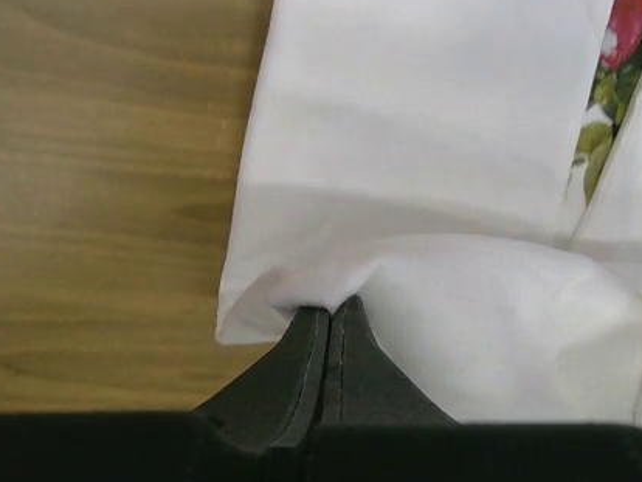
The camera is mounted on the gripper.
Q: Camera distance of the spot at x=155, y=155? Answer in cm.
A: 22.1 cm.
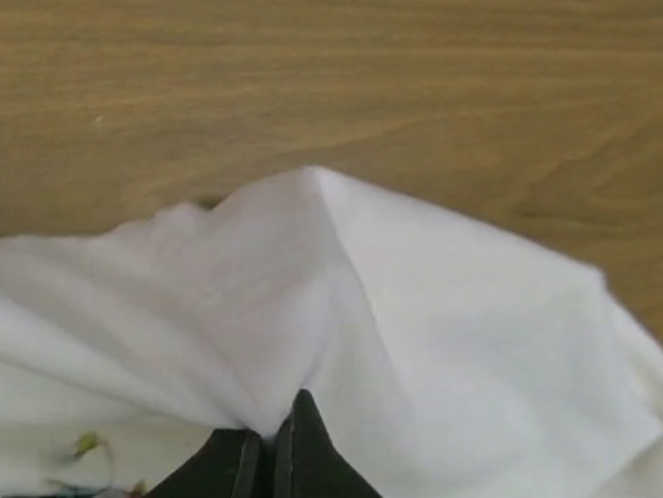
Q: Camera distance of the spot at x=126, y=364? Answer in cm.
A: 16.8 cm.
